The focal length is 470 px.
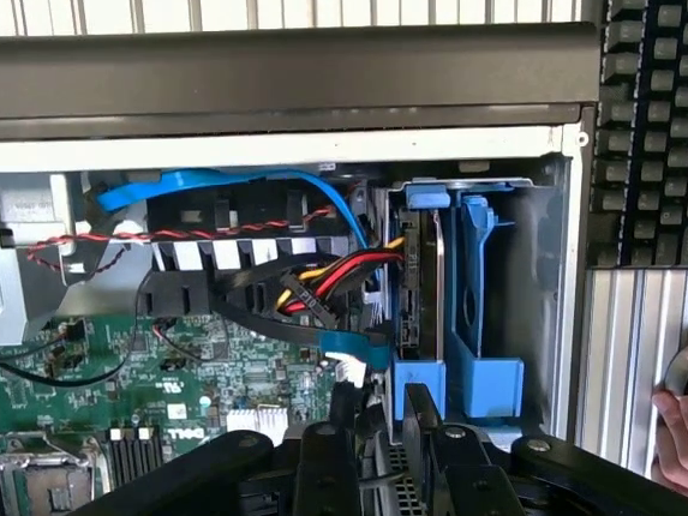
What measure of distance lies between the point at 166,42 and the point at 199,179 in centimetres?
4.9

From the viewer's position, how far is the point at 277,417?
0.344m

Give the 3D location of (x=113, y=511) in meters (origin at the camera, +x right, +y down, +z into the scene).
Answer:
(-0.037, 0.041, 0.074)

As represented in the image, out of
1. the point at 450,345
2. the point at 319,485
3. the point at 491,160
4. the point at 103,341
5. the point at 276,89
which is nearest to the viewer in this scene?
the point at 319,485

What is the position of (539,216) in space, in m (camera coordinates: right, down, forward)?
(0.085, -0.018, 0.206)

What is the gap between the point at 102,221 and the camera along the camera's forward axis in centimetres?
20.8

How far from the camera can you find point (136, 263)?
1.122 feet

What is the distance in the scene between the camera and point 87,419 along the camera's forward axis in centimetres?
35.0

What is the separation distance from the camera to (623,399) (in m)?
0.378

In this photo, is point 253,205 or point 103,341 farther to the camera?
point 103,341

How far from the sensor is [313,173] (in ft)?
0.709

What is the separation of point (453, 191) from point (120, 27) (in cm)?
26.9

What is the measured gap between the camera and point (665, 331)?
1.210 feet

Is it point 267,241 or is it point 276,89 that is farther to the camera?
point 267,241

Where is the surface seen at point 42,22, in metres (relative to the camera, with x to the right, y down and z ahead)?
(-0.209, -0.163, 0.327)

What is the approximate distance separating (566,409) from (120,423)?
311 mm

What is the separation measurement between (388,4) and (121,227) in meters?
0.235

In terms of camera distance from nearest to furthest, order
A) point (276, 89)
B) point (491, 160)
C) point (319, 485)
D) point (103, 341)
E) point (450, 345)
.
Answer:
point (319, 485) → point (276, 89) → point (491, 160) → point (450, 345) → point (103, 341)

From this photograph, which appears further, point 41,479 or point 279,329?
point 41,479

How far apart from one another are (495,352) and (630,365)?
191 millimetres

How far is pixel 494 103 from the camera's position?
0.554 ft

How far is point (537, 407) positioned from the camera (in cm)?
20.7

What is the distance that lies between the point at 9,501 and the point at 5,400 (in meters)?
0.082
